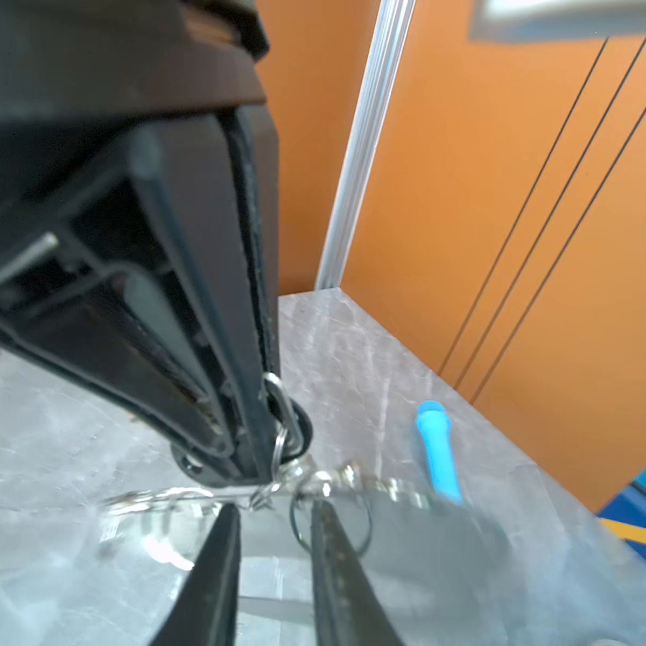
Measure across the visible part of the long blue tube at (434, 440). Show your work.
Actual size ≈ 13.6 cm
Edge pixels: (429, 400), (443, 498)
Apparent size = √((443 − 429)² + (498 − 400)²) = 99 px
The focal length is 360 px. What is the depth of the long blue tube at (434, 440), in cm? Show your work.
Distance = focal length × actual size ÷ apparent size = 360 × 13.6 ÷ 99 = 49.5 cm
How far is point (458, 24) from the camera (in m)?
0.57
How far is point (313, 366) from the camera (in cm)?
66.1
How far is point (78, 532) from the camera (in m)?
0.38
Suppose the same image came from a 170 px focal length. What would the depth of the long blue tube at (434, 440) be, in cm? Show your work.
Distance = focal length × actual size ÷ apparent size = 170 × 13.6 ÷ 99 = 23.4 cm
